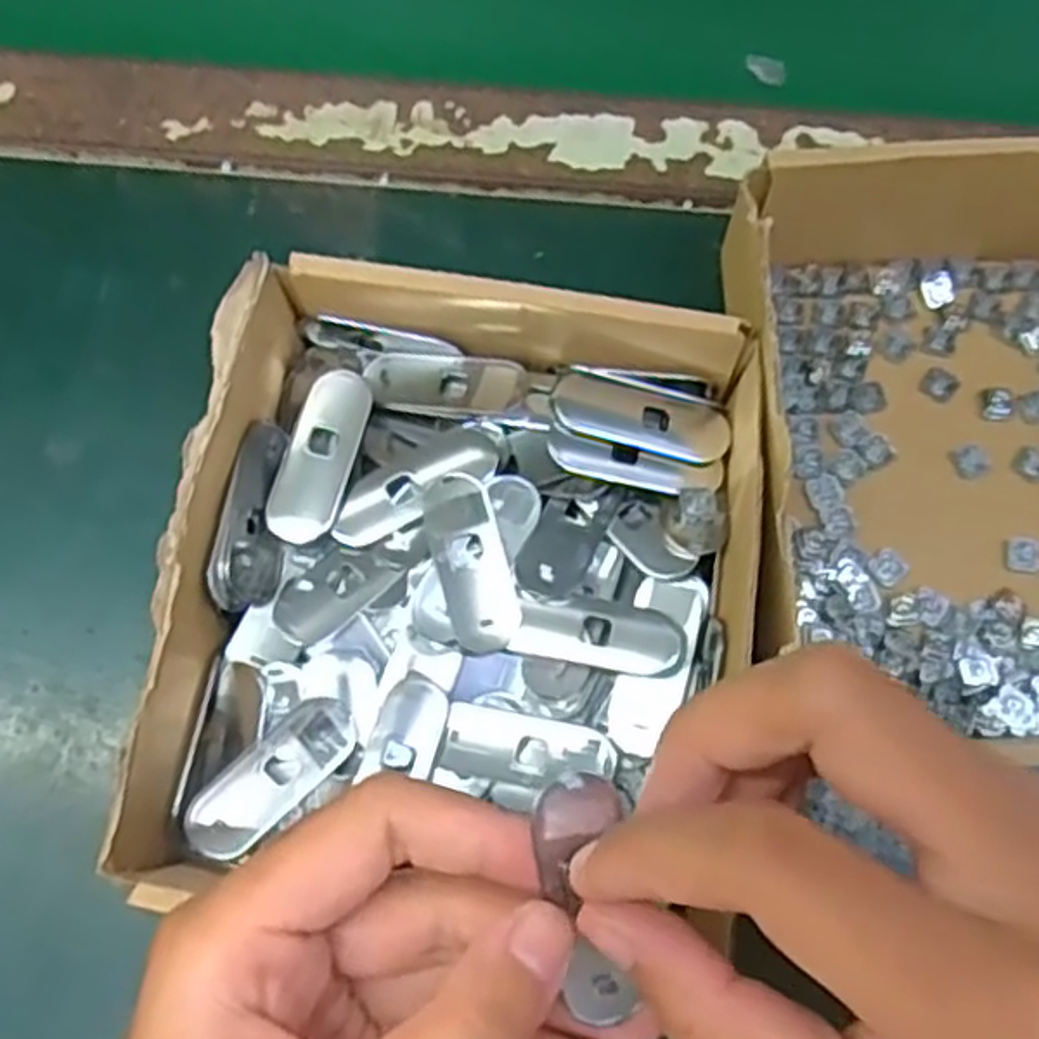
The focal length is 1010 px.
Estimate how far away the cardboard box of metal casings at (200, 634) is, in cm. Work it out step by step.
Edges: (154, 590), (757, 590)
Physical size ~ 16.3 cm
Size in pixels = 757 - 154 = 603 px
Depth = focal length * physical size / size in pixels = 1010 * 16.3 / 603 = 27.3 cm
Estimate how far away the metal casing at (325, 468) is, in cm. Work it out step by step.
Edges: (349, 370), (289, 543)
Physical size ~ 5.1 cm
Size in pixels = sqrt((349 - 289)**2 + (543 - 370)**2) = 183 px
Depth = focal length * physical size / size in pixels = 1010 * 5.1 / 183 = 28.1 cm
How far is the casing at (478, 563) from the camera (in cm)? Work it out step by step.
Edges: (447, 475), (498, 651)
Physical size ~ 5.0 cm
Size in pixels = sqrt((498 - 447)**2 + (651 - 475)**2) = 183 px
Depth = focal length * physical size / size in pixels = 1010 * 5.0 / 183 = 27.6 cm
